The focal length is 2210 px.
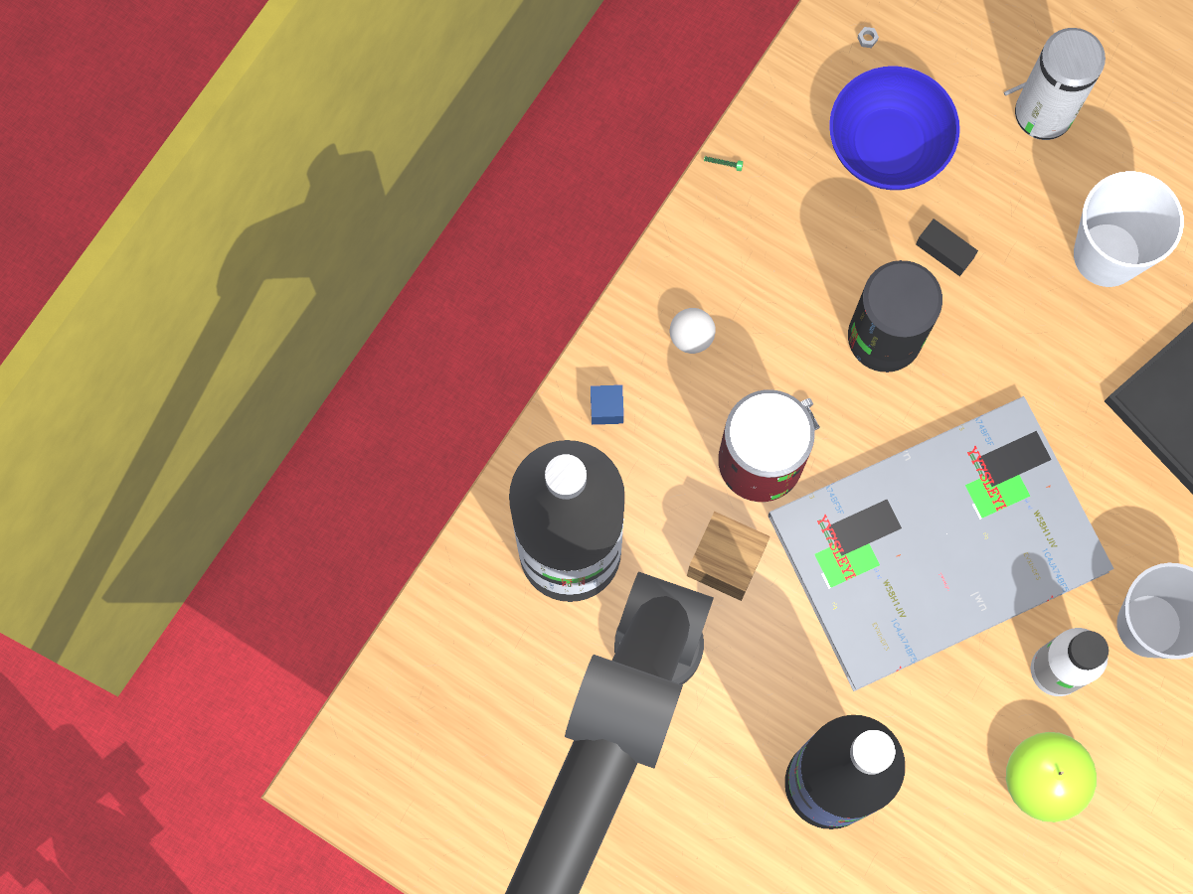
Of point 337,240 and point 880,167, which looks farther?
point 337,240

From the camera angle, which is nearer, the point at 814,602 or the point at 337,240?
the point at 814,602

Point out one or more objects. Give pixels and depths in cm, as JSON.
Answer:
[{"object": "can", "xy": [1060, 82], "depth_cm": 186.3}, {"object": "bowl", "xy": [894, 127], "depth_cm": 198.7}]

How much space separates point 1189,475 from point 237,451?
102.8cm

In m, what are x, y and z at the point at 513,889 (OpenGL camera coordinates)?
(-0.054, -0.288, -1.438)

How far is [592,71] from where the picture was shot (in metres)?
2.707

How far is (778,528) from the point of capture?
1.889 metres

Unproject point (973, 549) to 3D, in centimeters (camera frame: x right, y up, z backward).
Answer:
(32.1, -8.8, -188.5)

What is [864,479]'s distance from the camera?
189.9 cm

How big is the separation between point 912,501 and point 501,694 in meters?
0.388

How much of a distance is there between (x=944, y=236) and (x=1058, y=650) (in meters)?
0.389

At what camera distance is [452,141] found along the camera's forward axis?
97.33 inches

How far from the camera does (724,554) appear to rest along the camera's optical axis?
185.1cm

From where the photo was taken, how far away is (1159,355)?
1.925 m

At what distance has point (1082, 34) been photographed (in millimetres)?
1868

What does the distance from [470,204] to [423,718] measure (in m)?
0.953

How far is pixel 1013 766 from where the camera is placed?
5.956 ft
